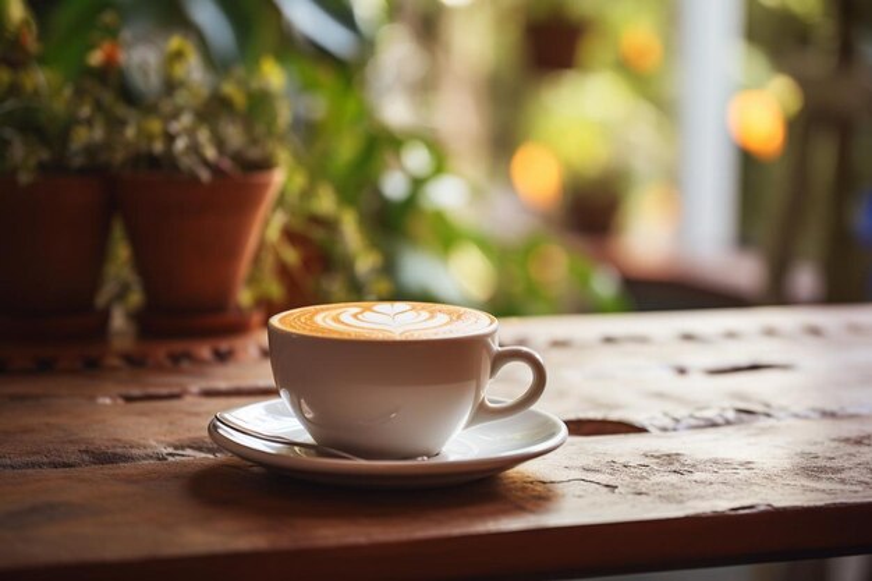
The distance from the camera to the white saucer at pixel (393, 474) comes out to 33.1in.
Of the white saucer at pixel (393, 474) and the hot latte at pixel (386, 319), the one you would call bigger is the white saucer.
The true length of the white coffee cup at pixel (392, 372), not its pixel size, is 5.0in.
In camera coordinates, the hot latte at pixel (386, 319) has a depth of 35.4in.
